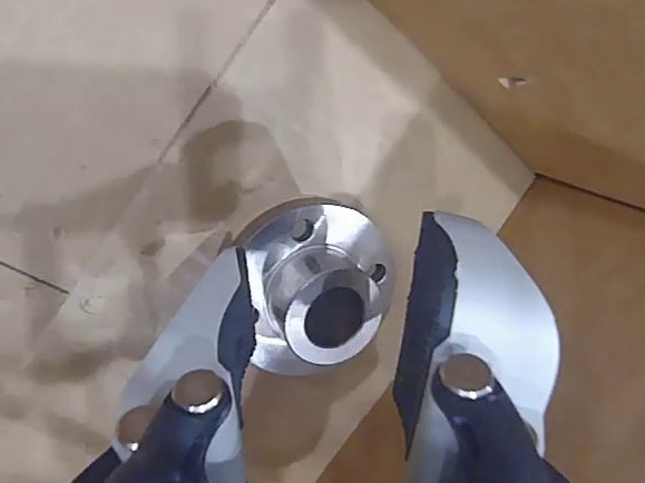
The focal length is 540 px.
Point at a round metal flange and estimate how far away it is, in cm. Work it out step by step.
Position in the image: (318, 258)
Edges: (308, 198), (329, 365)
Span in the image = √((329 − 308)² + (365 − 198)²) = 168 px
Real span ≈ 4.8 cm
Distance = focal length × real span / span in the image = 540 × 4.8 / 168 = 15.4 cm
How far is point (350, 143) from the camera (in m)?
0.160
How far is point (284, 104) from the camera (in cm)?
14.8
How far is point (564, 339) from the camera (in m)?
0.157
